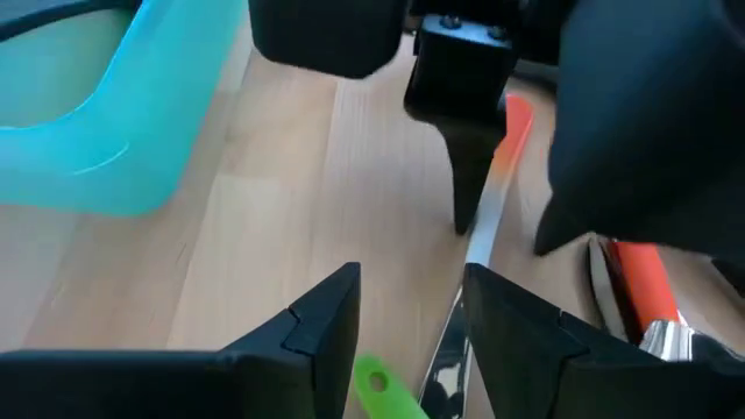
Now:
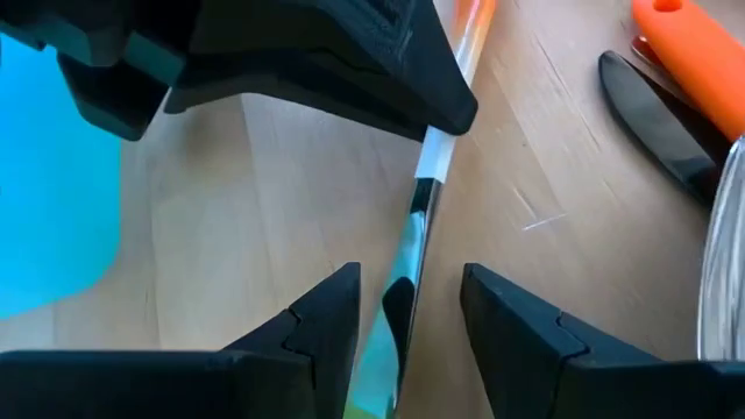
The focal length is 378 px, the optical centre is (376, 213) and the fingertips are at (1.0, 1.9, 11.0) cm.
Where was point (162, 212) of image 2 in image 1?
[225, 184]
